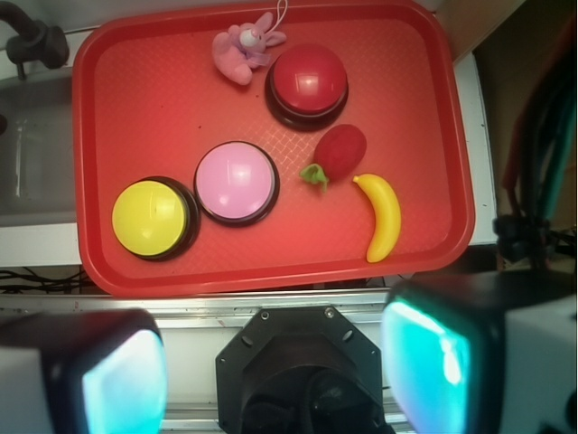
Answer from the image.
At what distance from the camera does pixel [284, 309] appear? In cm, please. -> 28.1
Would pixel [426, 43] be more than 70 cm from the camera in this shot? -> No.
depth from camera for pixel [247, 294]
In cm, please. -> 30.1
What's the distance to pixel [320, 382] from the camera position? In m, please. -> 0.202
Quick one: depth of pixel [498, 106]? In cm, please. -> 31.8
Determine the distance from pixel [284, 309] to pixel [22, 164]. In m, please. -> 0.333
